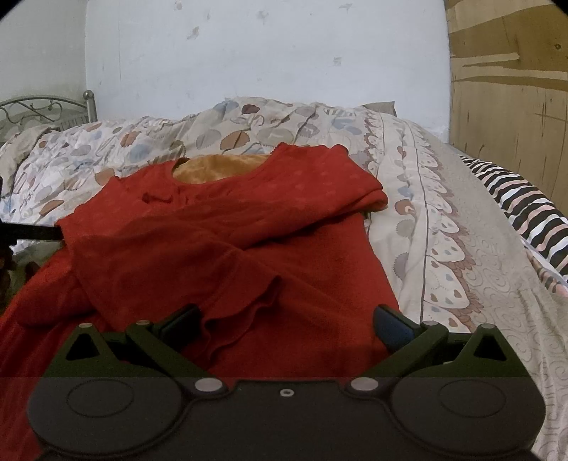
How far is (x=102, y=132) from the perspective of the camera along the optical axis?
2.014 ft

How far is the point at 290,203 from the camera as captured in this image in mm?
243

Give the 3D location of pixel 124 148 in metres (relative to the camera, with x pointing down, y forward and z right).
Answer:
(-0.228, 0.512, -0.386)

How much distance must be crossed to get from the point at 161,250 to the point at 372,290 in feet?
0.431

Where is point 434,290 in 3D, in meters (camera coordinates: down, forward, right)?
(0.031, 0.156, 0.098)

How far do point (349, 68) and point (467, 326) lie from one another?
4.523 feet

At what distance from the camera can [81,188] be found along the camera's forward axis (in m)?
0.433

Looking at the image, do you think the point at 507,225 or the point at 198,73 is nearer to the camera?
the point at 507,225

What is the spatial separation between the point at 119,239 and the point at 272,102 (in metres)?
0.600

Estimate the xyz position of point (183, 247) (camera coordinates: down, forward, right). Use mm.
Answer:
(2, 155, -64)

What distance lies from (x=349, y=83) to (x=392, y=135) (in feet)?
3.046

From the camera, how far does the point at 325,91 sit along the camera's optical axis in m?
1.198

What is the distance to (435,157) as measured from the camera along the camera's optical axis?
0.397m

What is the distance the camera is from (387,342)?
107mm

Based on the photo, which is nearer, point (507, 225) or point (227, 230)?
point (227, 230)

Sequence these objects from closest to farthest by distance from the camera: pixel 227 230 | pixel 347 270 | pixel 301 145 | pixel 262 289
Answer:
1. pixel 262 289
2. pixel 347 270
3. pixel 227 230
4. pixel 301 145

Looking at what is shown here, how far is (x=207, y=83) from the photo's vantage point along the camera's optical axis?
1.250 m

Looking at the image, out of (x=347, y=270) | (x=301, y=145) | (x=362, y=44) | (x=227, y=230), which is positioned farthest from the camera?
(x=362, y=44)

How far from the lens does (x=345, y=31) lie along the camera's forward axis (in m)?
0.998

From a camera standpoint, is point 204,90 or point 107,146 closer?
point 107,146

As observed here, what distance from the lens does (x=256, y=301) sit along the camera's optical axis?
14.0cm

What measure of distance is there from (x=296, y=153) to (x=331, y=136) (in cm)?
15.0

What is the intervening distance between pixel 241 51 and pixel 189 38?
0.352 metres
